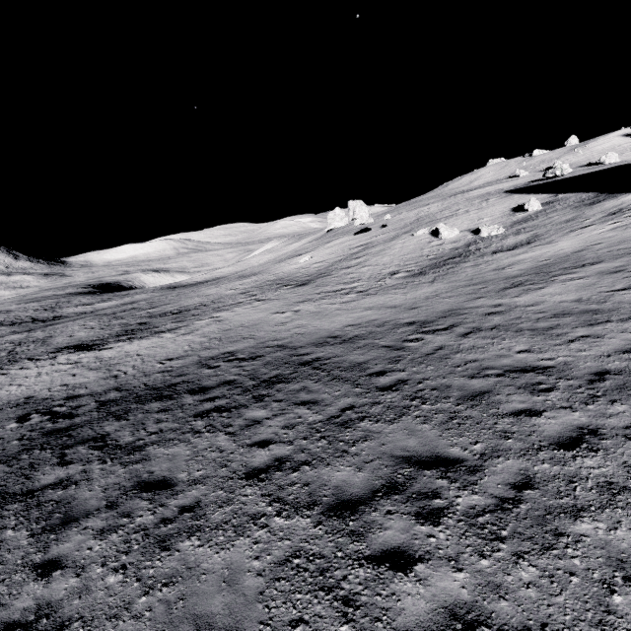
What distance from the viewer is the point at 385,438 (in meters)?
6.74

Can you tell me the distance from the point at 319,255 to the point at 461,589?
44161mm

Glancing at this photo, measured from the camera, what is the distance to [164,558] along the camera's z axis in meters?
5.06

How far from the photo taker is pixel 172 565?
4906 mm

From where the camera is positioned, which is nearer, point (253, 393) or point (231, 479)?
point (231, 479)

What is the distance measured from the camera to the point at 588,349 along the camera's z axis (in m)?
8.09

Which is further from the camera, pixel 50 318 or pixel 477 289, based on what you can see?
pixel 50 318

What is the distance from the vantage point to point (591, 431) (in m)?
5.55

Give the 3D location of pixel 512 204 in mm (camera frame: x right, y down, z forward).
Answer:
(19629, -11069, 31484)

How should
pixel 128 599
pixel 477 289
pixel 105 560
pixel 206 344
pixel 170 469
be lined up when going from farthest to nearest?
pixel 206 344, pixel 477 289, pixel 170 469, pixel 105 560, pixel 128 599

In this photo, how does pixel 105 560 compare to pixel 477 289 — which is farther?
pixel 477 289

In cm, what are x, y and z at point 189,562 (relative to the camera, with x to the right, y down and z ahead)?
(-195, 383, 489)

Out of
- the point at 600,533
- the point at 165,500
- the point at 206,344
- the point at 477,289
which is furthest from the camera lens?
the point at 206,344

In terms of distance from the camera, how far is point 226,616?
4.00 m

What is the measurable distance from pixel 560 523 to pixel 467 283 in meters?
14.1

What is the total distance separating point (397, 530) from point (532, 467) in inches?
97.4

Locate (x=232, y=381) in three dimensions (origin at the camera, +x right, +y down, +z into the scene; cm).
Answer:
(-323, 255, 1225)

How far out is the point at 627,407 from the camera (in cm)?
588

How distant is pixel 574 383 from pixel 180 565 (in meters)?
8.41

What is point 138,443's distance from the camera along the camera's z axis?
902 cm

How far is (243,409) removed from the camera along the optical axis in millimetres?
9656

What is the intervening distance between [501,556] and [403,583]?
4.19 feet

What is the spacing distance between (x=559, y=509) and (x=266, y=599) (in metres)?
4.15
